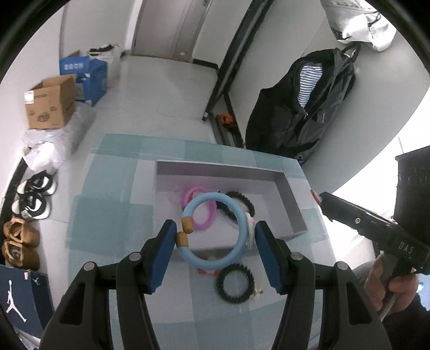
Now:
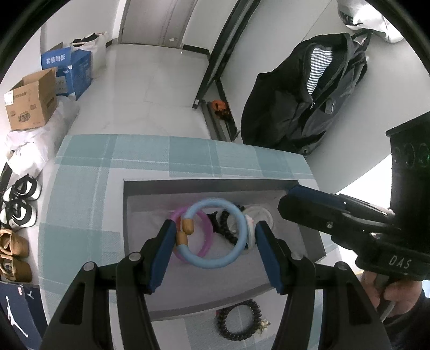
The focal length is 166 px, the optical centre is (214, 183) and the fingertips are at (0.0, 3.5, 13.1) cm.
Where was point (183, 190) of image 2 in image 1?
[197, 173]
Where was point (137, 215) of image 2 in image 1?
[160, 194]
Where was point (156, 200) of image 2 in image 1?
[177, 180]
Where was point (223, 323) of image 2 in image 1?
[221, 283]
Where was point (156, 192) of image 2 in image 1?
[178, 173]
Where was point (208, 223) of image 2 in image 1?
[214, 201]
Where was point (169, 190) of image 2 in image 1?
[189, 173]
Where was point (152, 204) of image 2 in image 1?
[174, 184]
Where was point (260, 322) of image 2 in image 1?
[254, 288]
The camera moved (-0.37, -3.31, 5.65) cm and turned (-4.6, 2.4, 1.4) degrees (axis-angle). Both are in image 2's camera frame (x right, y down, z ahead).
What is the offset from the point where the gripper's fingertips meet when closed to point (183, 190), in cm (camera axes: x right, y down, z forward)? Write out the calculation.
In image 1: (197, 173)
Lens distortion: small
With the camera's turn undone = (197, 173) rotated by (4.6, -2.4, -1.4) degrees = (189, 160)
Disparity in y = 160 - 190 = -30 px
Pixels from centre = 160 - 183 = -23 px
Depth = (focal length * move down - pixels from centre * move ahead) / disparity = (166 * (-3.31) - (-23) * 5.65) / (-30) = (-549.46 - (-129.95)) / (-30) = -419.51 / (-30) = 14.0 cm
Right of the camera = (x - centre x) * depth / focal length = (183 - 214) * 14.0 / 166 = -2.6 cm
Down from the camera = (y - centre y) * depth / focal length = (190 - 183) * 14.0 / 166 = 0.6 cm
Offset = (right, down, depth) - fingertips = (-2.6, 0.6, 14.0) - (0.0, 3.5, 13.1) = (-2.6, -2.9, 0.9) cm
Between the fingers? no
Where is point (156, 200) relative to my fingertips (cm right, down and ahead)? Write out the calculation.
In image 1: (177, 180)
Lens distortion: small
With the camera's turn undone = (177, 180) rotated by (4.6, -2.4, -1.4) degrees = (169, 168)
Disparity in y = 168 - 200 = -32 px
Pixels from centre = 168 - 183 = -15 px
Depth = (focal length * move down - pixels from centre * move ahead) / disparity = (166 * (-3.31) - (-15) * 5.65) / (-32) = (-549.46 - (-84.75)) / (-32) = -464.71 / (-32) = 14.5 cm
Right of the camera ≈ -5.4 cm
Down from the camera ≈ 1.5 cm
Offset = (right, down, depth) - fingertips = (-5.4, 1.5, 14.5) - (0.0, 3.5, 13.1) = (-5.4, -2.0, 1.4) cm
Between the fingers? no
